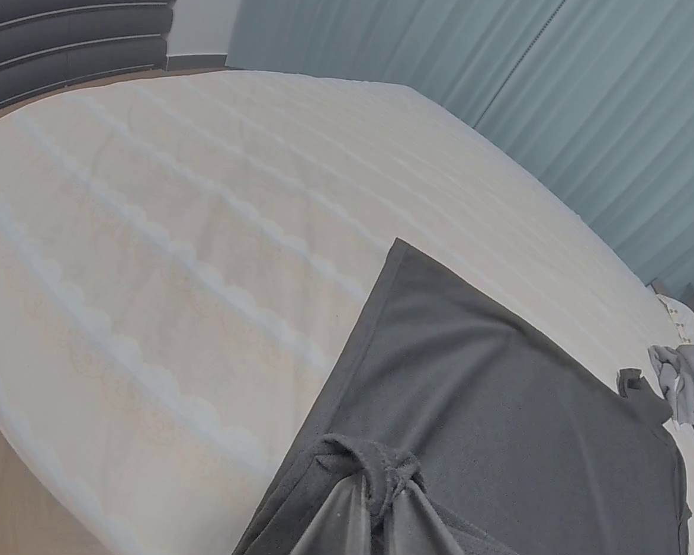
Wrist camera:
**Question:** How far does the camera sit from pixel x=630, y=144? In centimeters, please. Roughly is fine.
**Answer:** Around 105 centimeters.

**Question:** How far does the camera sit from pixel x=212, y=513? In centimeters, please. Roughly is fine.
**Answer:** Around 12 centimeters.

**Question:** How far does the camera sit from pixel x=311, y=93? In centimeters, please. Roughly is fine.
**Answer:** Around 60 centimeters.

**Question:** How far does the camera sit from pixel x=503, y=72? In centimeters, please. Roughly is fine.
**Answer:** Around 121 centimeters.

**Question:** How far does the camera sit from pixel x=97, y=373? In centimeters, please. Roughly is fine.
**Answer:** Around 14 centimeters.

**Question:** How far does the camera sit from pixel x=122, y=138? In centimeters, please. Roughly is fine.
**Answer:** Around 28 centimeters.

